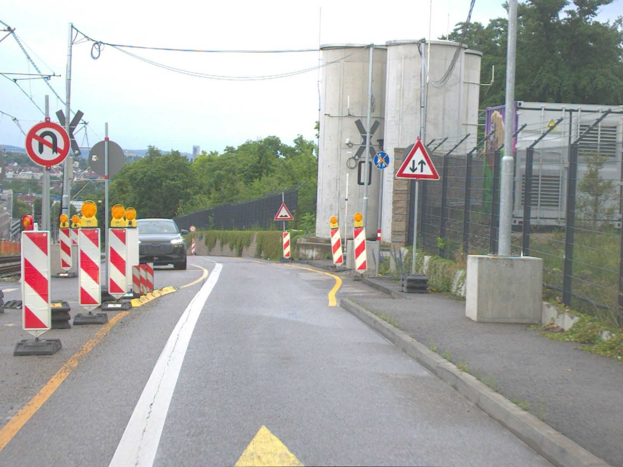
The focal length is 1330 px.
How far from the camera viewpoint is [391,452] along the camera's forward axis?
8.72 meters

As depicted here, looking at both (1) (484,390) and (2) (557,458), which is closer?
(2) (557,458)

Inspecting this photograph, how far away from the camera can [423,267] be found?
95.7 feet

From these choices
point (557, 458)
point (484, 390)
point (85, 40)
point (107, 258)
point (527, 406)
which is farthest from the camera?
point (85, 40)

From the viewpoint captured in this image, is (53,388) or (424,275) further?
(424,275)

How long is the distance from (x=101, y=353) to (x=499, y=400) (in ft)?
18.5

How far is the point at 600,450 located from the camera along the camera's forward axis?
8.05m

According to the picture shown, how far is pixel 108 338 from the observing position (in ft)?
53.7

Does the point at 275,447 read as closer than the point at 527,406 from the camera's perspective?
Yes

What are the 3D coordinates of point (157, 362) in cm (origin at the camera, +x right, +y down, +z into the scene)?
(-157, 130, 1360)

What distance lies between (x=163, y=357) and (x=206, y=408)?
150 inches

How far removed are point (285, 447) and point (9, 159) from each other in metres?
12.4

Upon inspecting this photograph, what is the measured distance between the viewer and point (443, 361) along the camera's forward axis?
43.0 ft

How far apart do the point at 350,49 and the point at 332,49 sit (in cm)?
154

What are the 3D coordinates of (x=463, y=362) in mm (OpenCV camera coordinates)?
(1411, 1189, 12401)

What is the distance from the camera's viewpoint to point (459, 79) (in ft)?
174

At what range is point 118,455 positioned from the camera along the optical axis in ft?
27.6

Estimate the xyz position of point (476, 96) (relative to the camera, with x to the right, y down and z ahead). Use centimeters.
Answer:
(697, -578, 5640)

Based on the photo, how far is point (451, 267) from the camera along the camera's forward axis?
25.7 m

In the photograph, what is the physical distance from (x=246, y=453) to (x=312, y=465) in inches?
23.1

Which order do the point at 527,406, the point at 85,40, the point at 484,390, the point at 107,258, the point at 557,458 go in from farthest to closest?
1. the point at 85,40
2. the point at 107,258
3. the point at 484,390
4. the point at 527,406
5. the point at 557,458

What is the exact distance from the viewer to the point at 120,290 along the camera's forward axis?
20882mm

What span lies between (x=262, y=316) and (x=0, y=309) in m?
3.88
